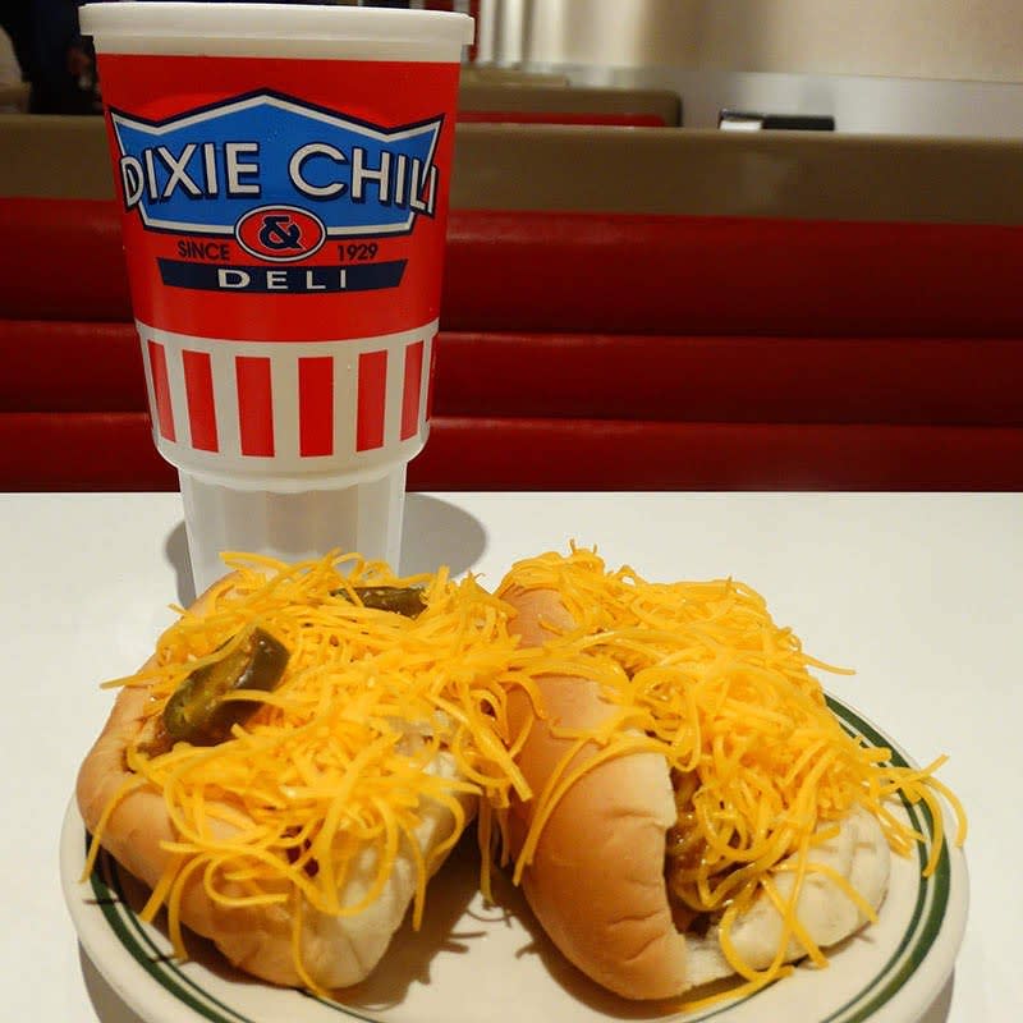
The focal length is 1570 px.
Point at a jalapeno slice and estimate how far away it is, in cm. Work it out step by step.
Location: (220, 679)
Endpoints: (170, 738), (280, 642)
Size in pixels = sqrt((280 - 170)^2 + (738 - 642)^2) = 146 px
True size: about 3.8 cm
Depth = focal length * true size / size in pixels = 1570 * 3.8 / 146 = 40.9 cm
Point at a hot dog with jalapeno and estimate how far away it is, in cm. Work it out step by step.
Location: (303, 761)
Endpoints: (150, 914), (468, 581)
Size in pixels = sqrt((468 - 150)^2 + (914 - 581)^2) = 460 px
True size: about 11.7 cm
Depth = focal length * true size / size in pixels = 1570 * 11.7 / 460 = 39.9 cm
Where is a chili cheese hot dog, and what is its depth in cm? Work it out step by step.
Location: (686, 784)
Endpoints: (551, 554), (789, 960)
Size in pixels = sqrt((789 - 551)^2 + (960 - 554)^2) = 471 px
True size: about 12.2 cm
Depth = focal length * true size / size in pixels = 1570 * 12.2 / 471 = 40.7 cm
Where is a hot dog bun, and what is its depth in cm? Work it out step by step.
Location: (230, 813)
Endpoints: (207, 936), (430, 583)
Size in pixels = sqrt((430 - 207)^2 + (936 - 583)^2) = 418 px
True size: about 10.3 cm
Depth = focal length * true size / size in pixels = 1570 * 10.3 / 418 = 38.7 cm
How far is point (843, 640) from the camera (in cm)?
59.1
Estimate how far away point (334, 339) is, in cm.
51.1
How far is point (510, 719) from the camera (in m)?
0.43
